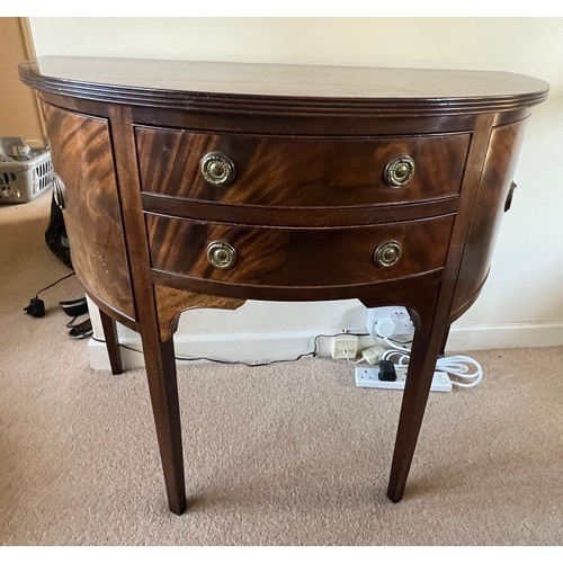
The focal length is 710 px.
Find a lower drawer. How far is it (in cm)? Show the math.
Position in the image: (296, 251)
Edge pixels: (150, 251), (445, 251)
Apparent size = 445 - 150 = 295 px
Real size ≈ 56.8 cm
Depth = focal length · real size / apparent size = 710 · 56.8 / 295 = 136.7 cm
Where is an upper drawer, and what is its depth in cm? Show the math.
Position in the image: (300, 168)
Edge pixels: (140, 166), (462, 170)
Apparent size = √((462 - 140)² + (170 - 166)²) = 322 px
Real size ≈ 58.5 cm
Depth = focal length · real size / apparent size = 710 · 58.5 / 322 = 129.0 cm
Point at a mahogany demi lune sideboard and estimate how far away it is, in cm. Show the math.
Position in the image: (280, 200)
Edge pixels: (55, 191), (506, 200)
Apparent size = √((506 - 55)² + (200 - 191)²) = 451 px
Real size ≈ 85.7 cm
Depth = focal length · real size / apparent size = 710 · 85.7 / 451 = 134.9 cm
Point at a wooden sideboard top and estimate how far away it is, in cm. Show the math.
Position in the image: (280, 88)
Edge pixels: (19, 70), (546, 92)
Apparent size = √((546 - 19)² + (92 - 70)²) = 527 px
Real size ≈ 100.9 cm
Depth = focal length · real size / apparent size = 710 · 100.9 / 527 = 135.9 cm
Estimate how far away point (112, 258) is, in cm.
144.5
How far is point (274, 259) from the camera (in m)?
1.359
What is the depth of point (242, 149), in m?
1.263
